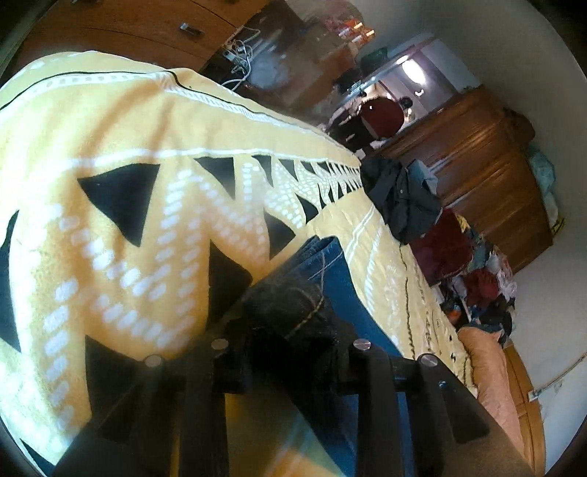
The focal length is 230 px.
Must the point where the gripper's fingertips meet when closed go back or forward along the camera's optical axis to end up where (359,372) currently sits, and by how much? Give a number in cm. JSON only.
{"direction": "back", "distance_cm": 6.2}

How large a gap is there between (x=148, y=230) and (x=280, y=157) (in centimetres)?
19.5

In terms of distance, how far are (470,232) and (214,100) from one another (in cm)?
210.1

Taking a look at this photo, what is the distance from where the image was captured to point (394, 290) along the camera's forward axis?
0.494m

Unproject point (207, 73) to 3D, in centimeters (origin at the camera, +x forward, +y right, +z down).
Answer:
(82.1, -42.4, -85.1)

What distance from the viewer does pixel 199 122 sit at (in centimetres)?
13.7

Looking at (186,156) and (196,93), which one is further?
(196,93)

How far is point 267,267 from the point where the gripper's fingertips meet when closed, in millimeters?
29

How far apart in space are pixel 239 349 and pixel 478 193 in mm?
2741

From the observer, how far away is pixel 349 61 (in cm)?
128.1

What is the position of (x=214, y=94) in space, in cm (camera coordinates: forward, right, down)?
(18.7, -8.2, -15.8)

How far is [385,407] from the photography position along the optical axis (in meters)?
0.048

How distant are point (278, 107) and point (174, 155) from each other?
1393 mm

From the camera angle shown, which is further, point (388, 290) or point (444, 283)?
point (444, 283)

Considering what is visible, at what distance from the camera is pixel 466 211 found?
1.917 m

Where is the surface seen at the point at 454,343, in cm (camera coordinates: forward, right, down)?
(120.3, 116.1, 70.6)

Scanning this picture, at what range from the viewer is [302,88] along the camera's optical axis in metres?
1.277

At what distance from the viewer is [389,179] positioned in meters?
0.841

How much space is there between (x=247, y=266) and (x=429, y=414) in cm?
11.3

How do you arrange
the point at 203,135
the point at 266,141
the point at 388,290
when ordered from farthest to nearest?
the point at 388,290
the point at 266,141
the point at 203,135

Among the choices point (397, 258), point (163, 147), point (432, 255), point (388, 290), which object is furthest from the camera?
point (432, 255)

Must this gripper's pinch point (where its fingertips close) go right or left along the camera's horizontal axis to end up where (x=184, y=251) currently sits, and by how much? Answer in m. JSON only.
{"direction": "left", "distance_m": 0.047}

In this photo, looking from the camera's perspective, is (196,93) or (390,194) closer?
(196,93)

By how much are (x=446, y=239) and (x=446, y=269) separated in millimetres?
255

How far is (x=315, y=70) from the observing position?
1207 millimetres

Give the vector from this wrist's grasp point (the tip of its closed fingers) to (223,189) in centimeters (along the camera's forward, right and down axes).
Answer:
(0.0, -4.2, -6.9)

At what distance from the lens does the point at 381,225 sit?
0.755 metres
